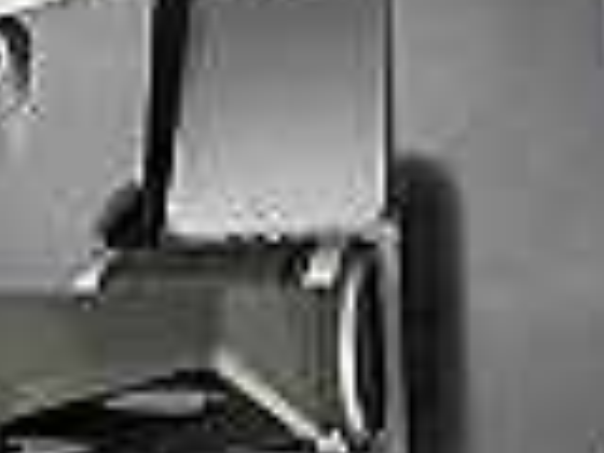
[request] How far do you reckon the surface at column 260, row 298 is from the surface at column 358, row 290 in centimeters? Leave out the unit.
[reply] 7.4
[request] For this image, is the camera closer to the surface at column 570, row 313 or not, when compared with the surface at column 260, row 298?
[reply] no
[request] What's the distance from my viewpoint to the surface at column 169, row 109 in centimeters? Leave out the unit.
[reply] 54.8
